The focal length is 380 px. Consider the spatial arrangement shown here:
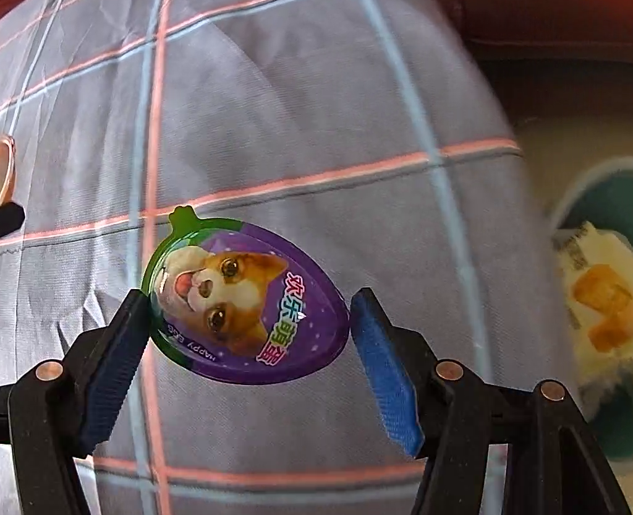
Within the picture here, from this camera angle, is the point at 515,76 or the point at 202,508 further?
the point at 515,76

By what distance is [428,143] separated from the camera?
0.616 feet

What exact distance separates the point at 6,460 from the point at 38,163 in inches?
9.42

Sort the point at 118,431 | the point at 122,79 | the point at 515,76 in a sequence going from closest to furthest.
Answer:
the point at 118,431 → the point at 122,79 → the point at 515,76

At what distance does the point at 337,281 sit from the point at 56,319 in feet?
0.58

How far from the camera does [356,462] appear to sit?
156mm

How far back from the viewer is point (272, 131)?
0.672ft

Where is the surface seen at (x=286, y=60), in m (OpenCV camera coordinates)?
(-0.016, -0.123, 0.216)

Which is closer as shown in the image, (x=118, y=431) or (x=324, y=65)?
(x=118, y=431)

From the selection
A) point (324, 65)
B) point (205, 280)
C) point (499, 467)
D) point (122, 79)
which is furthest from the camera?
point (122, 79)

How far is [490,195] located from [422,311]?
67mm

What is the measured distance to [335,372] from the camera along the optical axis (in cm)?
16.8

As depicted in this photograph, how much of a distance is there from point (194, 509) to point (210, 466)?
29 mm

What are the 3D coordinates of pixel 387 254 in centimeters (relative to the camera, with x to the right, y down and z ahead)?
(3.4, -0.1, 17.8)

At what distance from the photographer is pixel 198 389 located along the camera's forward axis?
0.17 meters

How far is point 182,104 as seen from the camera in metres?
0.22

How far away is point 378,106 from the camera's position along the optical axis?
198mm

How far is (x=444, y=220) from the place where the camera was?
177mm

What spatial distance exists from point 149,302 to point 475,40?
1.450ft

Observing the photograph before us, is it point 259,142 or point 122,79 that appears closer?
point 259,142

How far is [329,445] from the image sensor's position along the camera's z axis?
0.16 meters

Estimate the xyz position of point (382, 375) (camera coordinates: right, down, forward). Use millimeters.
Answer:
(18, 30, 94)

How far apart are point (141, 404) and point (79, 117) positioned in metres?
0.22
